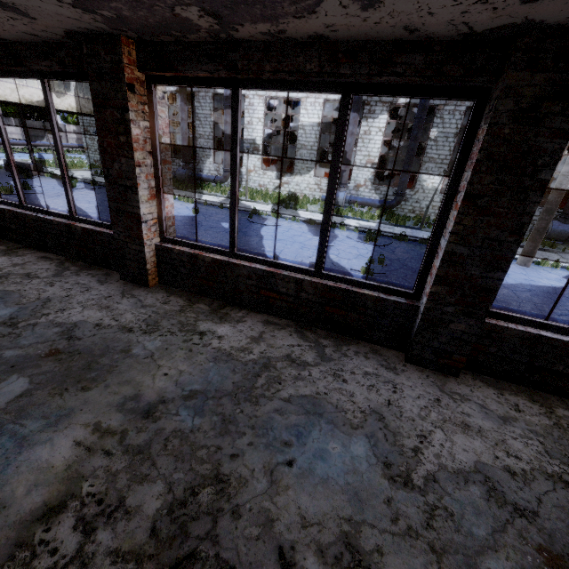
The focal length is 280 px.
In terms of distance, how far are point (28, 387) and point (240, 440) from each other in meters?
2.06

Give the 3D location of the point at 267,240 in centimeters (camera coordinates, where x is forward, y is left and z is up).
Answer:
(1173, 71, 181)

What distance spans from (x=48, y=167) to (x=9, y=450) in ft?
103

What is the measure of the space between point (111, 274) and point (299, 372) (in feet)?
12.3

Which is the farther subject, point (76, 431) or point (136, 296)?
point (136, 296)

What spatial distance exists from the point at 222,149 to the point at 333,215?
23105 mm

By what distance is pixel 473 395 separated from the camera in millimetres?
3111

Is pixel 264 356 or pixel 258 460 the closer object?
pixel 258 460

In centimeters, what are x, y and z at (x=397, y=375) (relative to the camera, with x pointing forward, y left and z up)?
(328, -131, -105)

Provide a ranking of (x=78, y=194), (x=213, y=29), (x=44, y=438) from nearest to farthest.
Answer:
(x=44, y=438)
(x=213, y=29)
(x=78, y=194)

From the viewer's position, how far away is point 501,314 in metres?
3.22

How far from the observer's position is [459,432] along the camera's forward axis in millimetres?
2650

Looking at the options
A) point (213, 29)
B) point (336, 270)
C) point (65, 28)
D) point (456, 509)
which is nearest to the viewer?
point (456, 509)

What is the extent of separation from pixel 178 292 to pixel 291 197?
1820cm

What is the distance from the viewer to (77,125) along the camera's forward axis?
4366 centimetres

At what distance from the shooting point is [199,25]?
2.72 m

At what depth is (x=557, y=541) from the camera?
1929mm

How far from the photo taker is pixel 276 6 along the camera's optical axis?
7.23 ft

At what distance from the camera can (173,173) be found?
979 inches

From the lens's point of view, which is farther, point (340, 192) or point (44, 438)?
point (340, 192)

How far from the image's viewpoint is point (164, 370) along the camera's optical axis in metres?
2.99

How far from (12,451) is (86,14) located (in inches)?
154

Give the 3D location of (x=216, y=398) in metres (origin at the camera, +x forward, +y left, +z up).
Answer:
(2.73, 0.65, -1.09)
